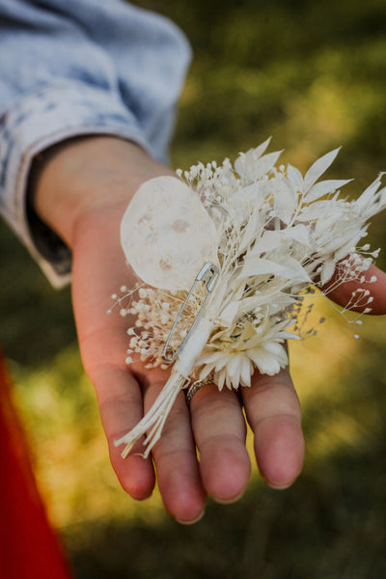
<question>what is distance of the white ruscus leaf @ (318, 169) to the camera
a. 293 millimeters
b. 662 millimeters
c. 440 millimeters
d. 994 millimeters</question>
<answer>a.</answer>
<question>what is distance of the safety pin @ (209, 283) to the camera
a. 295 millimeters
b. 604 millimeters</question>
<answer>a.</answer>
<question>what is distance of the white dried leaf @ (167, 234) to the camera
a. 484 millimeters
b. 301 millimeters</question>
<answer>b.</answer>
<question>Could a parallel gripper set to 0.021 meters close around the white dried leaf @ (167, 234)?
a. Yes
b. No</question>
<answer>b.</answer>
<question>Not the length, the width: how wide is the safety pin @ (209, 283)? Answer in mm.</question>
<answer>7 millimeters</answer>
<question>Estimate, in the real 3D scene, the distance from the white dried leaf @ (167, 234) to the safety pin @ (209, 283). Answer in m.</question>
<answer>0.024 meters</answer>
